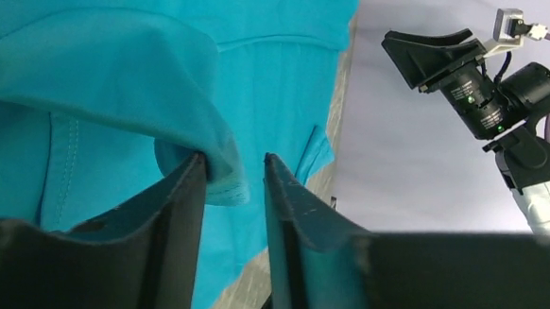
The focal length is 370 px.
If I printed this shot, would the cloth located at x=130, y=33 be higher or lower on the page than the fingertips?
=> higher
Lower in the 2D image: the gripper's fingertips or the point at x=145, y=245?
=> the point at x=145, y=245
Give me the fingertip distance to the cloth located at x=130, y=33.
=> 89 millimetres
